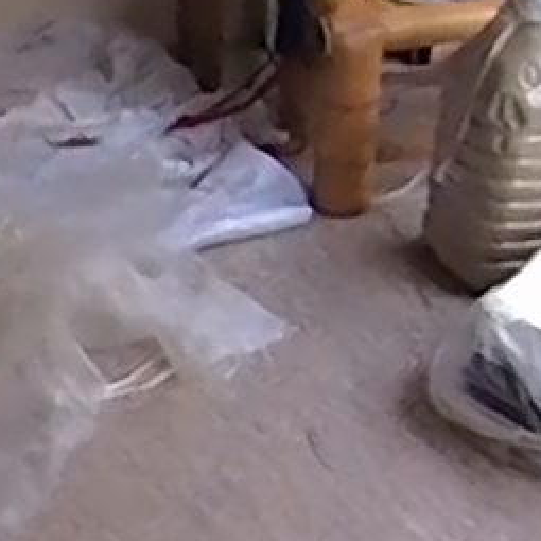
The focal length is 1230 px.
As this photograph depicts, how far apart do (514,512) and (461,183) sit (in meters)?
0.52

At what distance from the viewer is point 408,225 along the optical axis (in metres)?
1.93

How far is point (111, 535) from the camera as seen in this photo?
4.206ft

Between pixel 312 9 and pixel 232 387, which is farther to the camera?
pixel 312 9

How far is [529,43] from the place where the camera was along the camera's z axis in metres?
1.61

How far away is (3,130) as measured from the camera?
1.99m

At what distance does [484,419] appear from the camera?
140.9cm

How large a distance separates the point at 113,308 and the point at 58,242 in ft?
0.80

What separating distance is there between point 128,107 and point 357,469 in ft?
2.98

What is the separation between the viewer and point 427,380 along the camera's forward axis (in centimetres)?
149.6

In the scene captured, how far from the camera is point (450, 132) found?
170.5 centimetres

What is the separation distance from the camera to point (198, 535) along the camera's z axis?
4.264ft

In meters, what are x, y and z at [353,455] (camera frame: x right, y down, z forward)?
(0.096, 0.215, 1.430)

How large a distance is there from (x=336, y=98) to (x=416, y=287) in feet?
1.01

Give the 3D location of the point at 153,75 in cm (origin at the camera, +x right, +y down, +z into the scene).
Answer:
(-20.8, -34.5, 220.1)

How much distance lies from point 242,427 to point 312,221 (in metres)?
0.50

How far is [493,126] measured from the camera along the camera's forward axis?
1634 millimetres

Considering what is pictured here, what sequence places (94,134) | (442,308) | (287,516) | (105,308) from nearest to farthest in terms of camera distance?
(287,516)
(105,308)
(442,308)
(94,134)

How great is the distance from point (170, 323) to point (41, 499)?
326mm

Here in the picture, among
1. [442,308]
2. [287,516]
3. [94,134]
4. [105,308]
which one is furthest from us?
[94,134]

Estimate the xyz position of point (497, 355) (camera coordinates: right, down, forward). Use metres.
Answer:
(0.251, 0.095, 1.383)

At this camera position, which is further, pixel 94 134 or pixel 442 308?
pixel 94 134

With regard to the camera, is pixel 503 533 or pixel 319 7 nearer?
pixel 503 533
